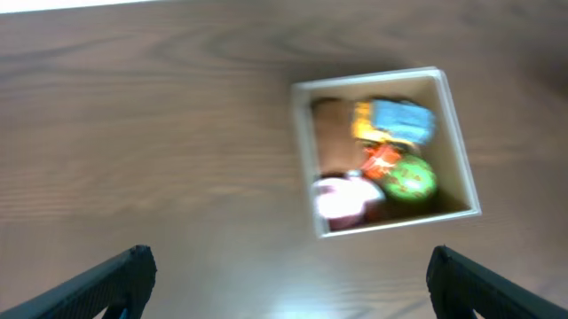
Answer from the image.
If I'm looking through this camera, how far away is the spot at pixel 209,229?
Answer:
Its depth is about 42.1cm.
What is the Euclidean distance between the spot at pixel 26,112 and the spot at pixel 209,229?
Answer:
Best guess: 34.7cm.
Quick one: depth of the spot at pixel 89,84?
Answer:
Roughly 46.1cm from the viewpoint.
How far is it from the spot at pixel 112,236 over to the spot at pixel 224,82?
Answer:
Best guess: 28.6cm.
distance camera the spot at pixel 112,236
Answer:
41.5cm or so.
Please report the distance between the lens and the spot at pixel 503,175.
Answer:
About 44.9cm from the camera.
